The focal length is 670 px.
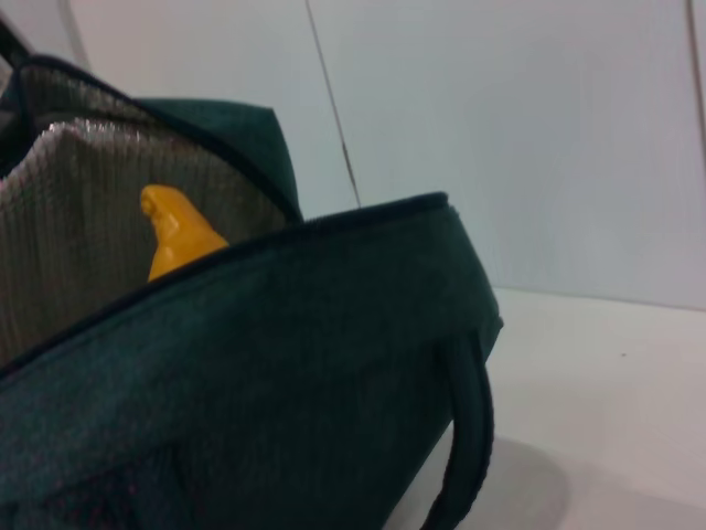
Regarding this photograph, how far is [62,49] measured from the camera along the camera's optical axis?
1.290 meters

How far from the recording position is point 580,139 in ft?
1.651

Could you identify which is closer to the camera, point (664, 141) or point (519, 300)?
point (664, 141)

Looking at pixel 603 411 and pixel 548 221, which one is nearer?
pixel 603 411

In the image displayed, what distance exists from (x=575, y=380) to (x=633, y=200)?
0.139 m

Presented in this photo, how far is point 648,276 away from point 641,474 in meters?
0.185

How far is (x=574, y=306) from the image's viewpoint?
55.0cm

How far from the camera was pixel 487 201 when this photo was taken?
1.946 feet

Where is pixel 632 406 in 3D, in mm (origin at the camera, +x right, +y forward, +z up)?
(167, 414, -86)

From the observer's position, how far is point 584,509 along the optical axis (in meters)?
0.352

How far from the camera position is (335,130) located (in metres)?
0.720

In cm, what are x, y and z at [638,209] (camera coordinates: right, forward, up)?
(20.1, 48.7, 4.2)

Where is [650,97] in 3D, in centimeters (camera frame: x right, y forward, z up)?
(19.4, 45.2, 11.4)

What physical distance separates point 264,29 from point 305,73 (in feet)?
0.259

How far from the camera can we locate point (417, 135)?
2.066 feet

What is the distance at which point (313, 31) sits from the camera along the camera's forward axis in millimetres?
689

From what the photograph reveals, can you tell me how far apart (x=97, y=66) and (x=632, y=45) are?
101.8cm

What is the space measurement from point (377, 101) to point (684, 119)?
0.974 ft

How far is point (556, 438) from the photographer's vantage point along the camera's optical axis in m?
0.410

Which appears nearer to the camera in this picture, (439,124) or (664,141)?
(664,141)
